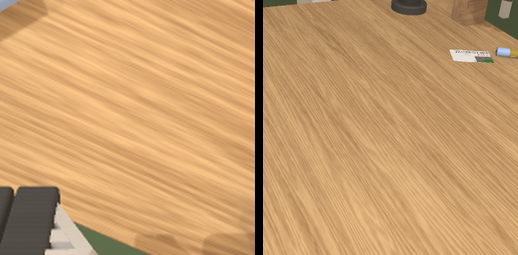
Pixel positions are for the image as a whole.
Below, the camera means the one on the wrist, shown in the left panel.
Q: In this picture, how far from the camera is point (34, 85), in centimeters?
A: around 18.9 cm
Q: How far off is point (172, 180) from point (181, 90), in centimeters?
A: around 4.5 cm
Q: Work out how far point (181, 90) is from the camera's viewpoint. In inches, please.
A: around 7.4 in
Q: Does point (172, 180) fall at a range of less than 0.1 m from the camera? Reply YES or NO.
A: NO
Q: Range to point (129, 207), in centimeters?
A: around 21.1 cm
